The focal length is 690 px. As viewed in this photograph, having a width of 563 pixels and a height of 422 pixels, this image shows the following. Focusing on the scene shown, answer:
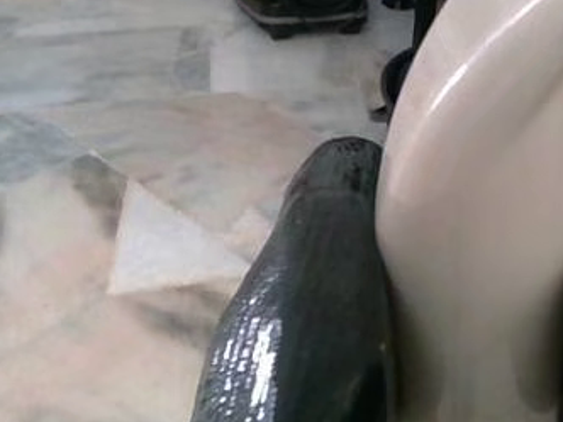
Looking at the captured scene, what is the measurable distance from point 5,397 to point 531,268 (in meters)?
0.924

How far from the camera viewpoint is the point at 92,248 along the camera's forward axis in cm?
106.4

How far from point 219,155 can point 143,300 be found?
0.332 meters

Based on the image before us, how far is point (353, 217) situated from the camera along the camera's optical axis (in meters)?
0.068

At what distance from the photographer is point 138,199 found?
114.1 cm

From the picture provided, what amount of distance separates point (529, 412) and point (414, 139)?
0.120ft

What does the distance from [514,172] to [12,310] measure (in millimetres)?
1009

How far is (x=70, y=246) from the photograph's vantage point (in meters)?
1.069

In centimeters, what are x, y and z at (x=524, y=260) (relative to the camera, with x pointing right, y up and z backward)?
(2.2, -0.4, -6.0)

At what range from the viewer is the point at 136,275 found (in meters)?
1.022

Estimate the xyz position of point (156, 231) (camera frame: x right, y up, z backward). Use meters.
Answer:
(-0.185, -0.029, -1.088)

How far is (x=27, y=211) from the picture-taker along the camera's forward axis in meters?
1.128

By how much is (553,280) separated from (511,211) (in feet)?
0.033

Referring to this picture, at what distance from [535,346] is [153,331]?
91.3 cm

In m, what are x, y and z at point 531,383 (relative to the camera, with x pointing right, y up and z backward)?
(0.026, -0.018, -0.070)

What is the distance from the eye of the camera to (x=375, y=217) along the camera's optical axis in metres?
0.066

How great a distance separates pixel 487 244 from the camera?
0.059 metres

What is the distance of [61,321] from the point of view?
3.175 ft
